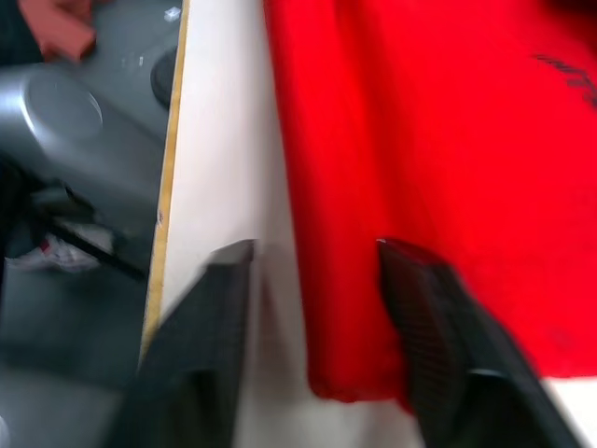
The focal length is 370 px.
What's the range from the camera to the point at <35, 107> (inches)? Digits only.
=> 10.4
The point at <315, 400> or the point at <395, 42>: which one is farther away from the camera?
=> point at <395, 42>
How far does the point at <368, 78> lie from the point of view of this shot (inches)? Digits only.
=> 5.1
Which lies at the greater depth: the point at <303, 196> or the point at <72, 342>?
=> point at <72, 342>
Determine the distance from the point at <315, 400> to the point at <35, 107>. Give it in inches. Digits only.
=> 11.5
